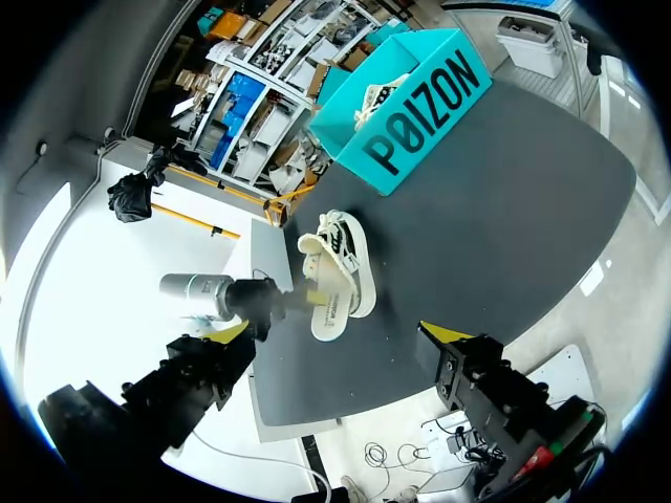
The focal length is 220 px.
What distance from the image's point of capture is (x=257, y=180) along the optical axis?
2.691 m

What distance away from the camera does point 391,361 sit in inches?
13.54

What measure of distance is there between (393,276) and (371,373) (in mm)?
191

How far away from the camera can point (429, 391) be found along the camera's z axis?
2.895 feet

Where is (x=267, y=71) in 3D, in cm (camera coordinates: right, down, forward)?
(-64.3, -165.8, 148.7)

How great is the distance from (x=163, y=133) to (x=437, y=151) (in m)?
3.258

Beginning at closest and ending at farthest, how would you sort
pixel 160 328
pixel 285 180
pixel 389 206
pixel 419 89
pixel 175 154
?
pixel 419 89 < pixel 389 206 < pixel 160 328 < pixel 175 154 < pixel 285 180

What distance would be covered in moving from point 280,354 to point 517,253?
0.657 metres

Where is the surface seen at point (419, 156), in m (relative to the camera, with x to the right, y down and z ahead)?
(0.173, -0.194, 0.409)

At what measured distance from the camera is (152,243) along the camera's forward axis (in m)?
1.488

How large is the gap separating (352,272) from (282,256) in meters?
0.390

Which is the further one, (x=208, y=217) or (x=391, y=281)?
(x=208, y=217)

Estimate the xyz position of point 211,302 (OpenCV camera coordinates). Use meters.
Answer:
(-0.239, 0.100, 0.363)

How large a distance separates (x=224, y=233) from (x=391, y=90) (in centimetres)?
158.8

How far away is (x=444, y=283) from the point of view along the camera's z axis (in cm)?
31.9

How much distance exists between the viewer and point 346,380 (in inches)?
15.82

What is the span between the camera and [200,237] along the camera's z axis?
1.954 meters

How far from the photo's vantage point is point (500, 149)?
0.920ft

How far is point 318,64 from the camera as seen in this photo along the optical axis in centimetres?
157.9

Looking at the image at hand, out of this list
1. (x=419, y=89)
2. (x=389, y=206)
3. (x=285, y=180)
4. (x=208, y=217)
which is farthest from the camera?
(x=285, y=180)

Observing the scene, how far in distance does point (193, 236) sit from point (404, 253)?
2.175 meters

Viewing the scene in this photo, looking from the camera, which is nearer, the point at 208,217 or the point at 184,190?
the point at 184,190

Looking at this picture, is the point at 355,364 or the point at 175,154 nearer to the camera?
the point at 355,364
